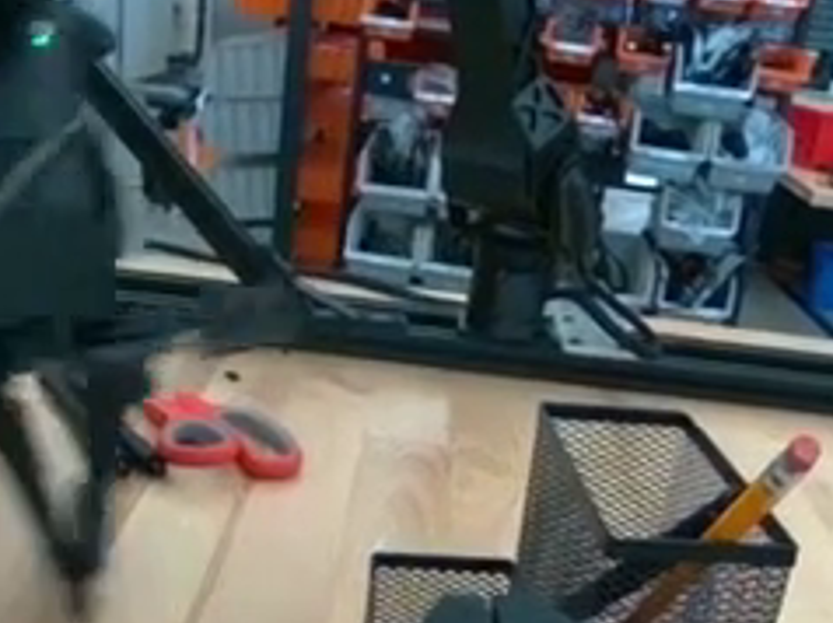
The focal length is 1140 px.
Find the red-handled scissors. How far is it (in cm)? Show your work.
Pixel: (215, 435)
Edge pixels: (152, 423), (300, 449)
Apparent span = √((300 − 152)² + (449 − 423)²) = 150 px
True span ≈ 7.5 cm
Distance = focal length × true span / apparent span = 1140 × 7.5 / 150 = 57.0 cm
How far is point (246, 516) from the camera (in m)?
0.496
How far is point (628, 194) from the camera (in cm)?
204.6
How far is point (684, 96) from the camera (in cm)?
196.2
